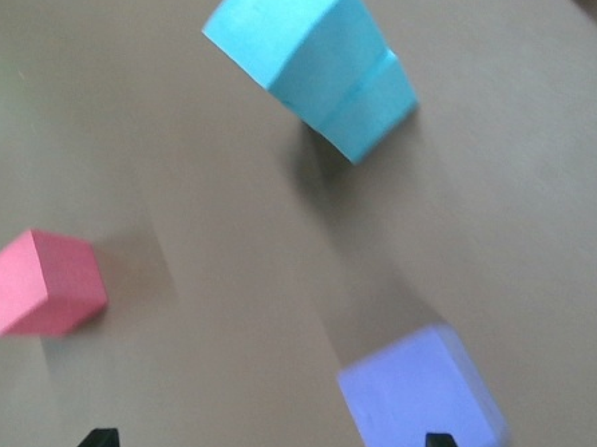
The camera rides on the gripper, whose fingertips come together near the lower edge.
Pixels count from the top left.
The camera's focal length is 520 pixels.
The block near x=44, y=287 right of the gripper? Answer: No.
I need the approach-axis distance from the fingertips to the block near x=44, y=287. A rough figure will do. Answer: 0.21 m.
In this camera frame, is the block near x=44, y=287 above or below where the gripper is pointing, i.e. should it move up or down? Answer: Up.
